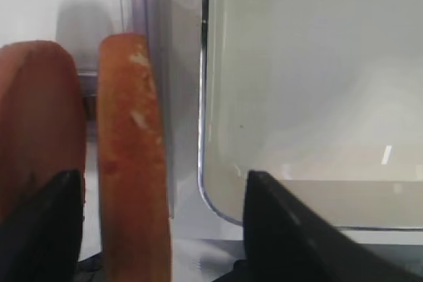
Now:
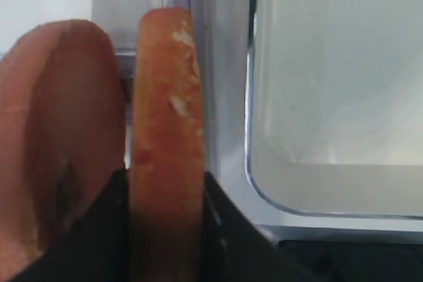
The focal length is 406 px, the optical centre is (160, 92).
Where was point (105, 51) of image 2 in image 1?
[69, 70]
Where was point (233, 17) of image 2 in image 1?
[187, 43]
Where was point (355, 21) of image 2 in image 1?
[294, 49]
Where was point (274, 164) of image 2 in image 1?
[225, 179]
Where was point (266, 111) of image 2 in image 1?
[218, 130]
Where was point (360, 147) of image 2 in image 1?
[301, 163]
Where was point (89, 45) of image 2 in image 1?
[53, 64]
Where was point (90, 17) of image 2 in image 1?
[55, 39]
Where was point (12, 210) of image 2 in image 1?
out of view
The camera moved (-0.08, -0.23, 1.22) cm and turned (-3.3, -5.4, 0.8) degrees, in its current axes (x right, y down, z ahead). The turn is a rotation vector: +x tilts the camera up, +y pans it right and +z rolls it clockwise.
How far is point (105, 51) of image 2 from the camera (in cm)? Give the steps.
Same point in image 1: (69, 70)
Lens distortion: small
Corrected for the turn = (69, 70) rotated by (3.3, 5.4, -0.8) degrees = (108, 48)
Shift in x = 108 − 105 = 3 px, too small to triangulate
Estimated depth ≈ 15.0 cm
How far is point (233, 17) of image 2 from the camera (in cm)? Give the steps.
Same point in image 1: (187, 43)
Lens distortion: small
Corrected for the turn = (187, 43) rotated by (3.3, 5.4, -0.8) degrees = (225, 18)
Shift in x = 225 − 233 = -8 px, too small to triangulate
Estimated depth ≈ 16.4 cm
